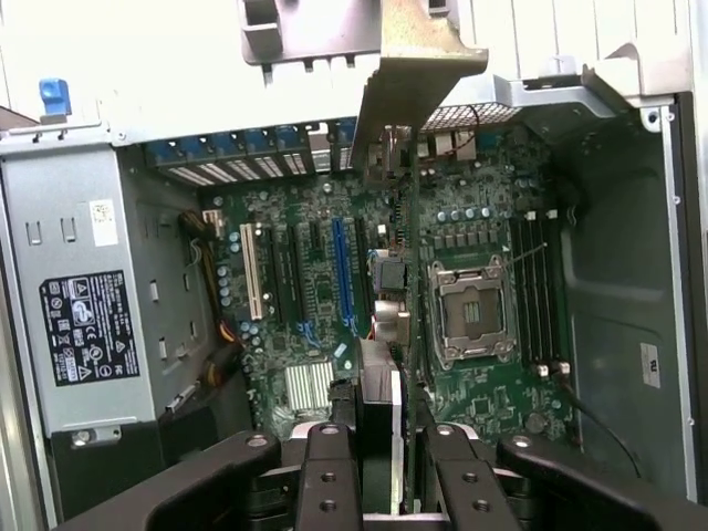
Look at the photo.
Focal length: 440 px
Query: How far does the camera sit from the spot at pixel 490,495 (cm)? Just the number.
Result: 8.0
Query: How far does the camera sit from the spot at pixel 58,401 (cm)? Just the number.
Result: 25.7
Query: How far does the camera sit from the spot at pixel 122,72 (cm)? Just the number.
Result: 40.6
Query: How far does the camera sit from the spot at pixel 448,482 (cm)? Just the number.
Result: 8.5
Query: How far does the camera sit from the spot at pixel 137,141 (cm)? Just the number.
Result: 24.6
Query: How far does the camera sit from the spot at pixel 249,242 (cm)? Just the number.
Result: 38.5
